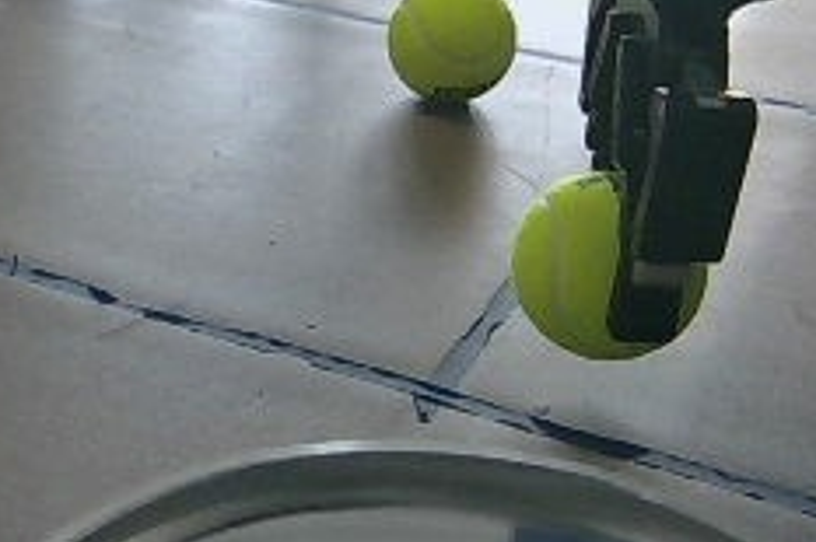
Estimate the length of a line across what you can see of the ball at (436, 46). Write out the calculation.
Physical span ≈ 6.6 cm
Edges: (393, 68), (509, 10)
Span in pixels = √((509 − 393)² + (68 − 10)²) = 130 px
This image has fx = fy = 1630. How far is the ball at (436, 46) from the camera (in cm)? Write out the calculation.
Distance from the camera = focal length × physical span ÷ span in pixels = 1630 × 6.6 ÷ 130 = 82.8 cm
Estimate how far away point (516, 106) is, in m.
0.859
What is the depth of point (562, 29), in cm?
100.1
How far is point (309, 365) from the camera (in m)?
0.589
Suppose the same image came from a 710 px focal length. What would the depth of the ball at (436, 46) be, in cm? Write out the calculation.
Distance from the camera = focal length × physical span ÷ span in pixels = 710 × 6.6 ÷ 130 = 36.0 cm
